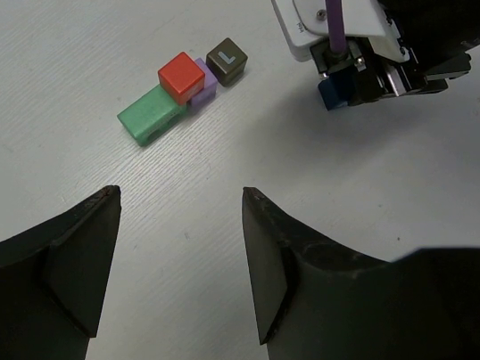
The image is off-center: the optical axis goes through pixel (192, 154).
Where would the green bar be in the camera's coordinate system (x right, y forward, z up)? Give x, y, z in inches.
(-1.4, 12.7, 1.5)
